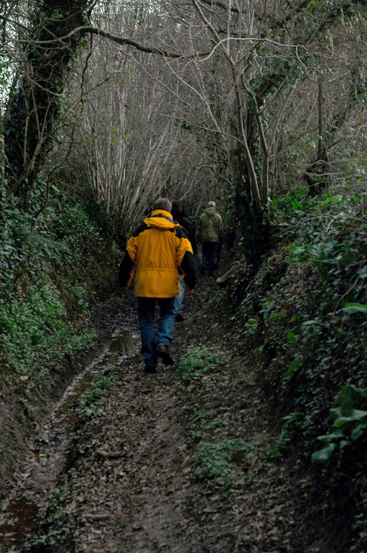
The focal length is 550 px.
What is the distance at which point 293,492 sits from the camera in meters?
3.83

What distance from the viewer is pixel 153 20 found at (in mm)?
13344

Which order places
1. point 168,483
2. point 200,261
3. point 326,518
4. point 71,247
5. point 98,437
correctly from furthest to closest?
point 200,261 → point 71,247 → point 98,437 → point 168,483 → point 326,518

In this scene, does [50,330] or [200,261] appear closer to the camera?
[50,330]

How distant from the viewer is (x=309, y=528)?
3.42m

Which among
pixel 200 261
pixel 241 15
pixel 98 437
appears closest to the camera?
pixel 98 437

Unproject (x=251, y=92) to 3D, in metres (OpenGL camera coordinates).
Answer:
(1.01, 2.72, -8.04)

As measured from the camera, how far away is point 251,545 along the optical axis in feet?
11.7

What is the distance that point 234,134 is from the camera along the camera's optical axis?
9.51 meters

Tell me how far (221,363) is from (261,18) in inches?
207

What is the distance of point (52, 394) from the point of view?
7711 millimetres

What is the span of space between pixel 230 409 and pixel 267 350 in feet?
3.11

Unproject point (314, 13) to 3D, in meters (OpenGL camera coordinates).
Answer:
(2.05, 4.13, -8.56)

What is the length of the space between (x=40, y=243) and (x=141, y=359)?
9.79 feet

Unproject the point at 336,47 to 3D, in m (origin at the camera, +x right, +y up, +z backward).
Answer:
(2.77, 4.16, -9.91)

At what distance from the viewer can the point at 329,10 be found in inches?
325

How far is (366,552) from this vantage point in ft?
9.27

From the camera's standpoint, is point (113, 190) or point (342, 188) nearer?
point (342, 188)

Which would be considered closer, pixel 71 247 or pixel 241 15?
pixel 241 15

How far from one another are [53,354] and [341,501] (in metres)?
5.97

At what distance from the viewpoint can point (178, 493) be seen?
4645 millimetres

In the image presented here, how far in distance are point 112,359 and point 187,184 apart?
15819 mm

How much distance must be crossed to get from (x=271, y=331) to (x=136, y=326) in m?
6.43
